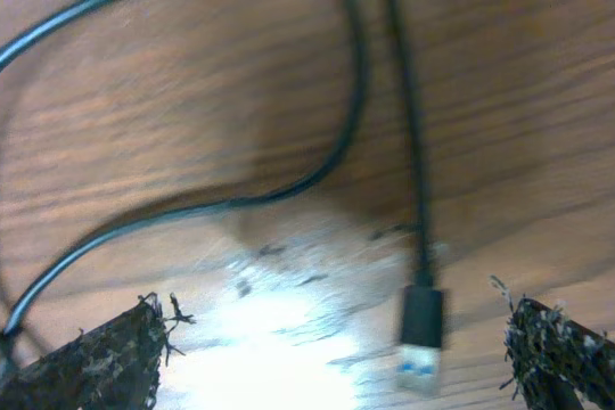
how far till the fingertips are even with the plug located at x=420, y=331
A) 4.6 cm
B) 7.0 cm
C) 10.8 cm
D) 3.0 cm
D

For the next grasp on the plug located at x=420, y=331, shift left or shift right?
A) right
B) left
A

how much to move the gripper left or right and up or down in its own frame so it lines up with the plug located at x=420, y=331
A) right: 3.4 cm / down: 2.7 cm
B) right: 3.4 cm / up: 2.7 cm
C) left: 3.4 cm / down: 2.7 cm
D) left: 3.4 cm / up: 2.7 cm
A

